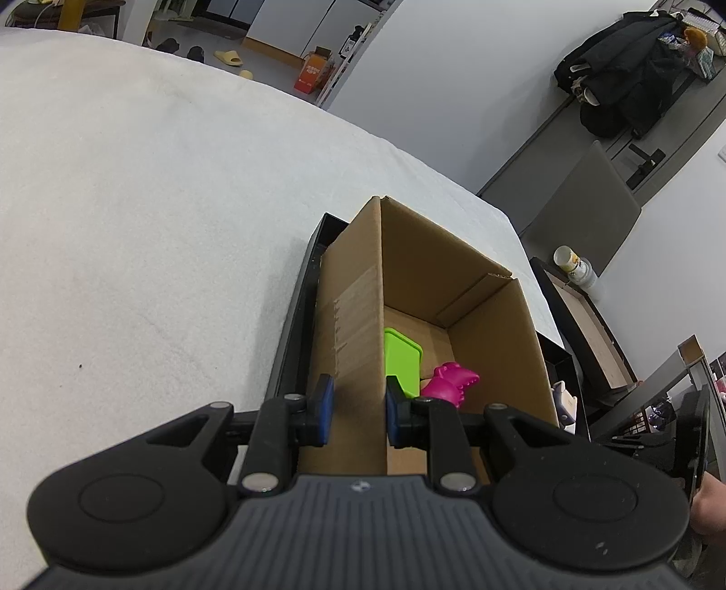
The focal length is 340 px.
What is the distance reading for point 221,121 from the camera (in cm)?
37.9

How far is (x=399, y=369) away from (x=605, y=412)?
2.175ft

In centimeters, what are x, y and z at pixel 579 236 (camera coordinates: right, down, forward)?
(64.7, -20.1, 83.7)

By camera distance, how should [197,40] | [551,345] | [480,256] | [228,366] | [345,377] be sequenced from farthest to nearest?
[197,40] → [551,345] → [480,256] → [228,366] → [345,377]

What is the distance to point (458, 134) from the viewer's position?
1.465 metres

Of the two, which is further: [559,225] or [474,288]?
[559,225]

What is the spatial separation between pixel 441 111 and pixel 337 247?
1489mm

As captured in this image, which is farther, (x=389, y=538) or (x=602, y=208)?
(x=602, y=208)

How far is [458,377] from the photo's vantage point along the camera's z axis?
0.251 metres

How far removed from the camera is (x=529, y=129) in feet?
4.597

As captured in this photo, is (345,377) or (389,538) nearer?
(389,538)

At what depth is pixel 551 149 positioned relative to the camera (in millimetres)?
1299

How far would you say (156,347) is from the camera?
0.187 meters

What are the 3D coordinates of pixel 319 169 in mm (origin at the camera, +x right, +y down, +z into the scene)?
(-55, -180, 426)

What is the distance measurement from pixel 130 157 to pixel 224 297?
0.196 metres

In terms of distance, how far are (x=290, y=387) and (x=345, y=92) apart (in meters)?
1.515

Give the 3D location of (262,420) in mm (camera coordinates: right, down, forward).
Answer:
(-26, 31, 85)

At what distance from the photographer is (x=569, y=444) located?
64 mm

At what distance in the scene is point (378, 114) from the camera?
1405 mm

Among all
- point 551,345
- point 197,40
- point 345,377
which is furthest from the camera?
point 197,40

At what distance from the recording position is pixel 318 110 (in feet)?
1.847

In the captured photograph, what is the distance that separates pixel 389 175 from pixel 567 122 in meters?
1.353

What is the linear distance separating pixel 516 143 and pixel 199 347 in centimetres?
178.0
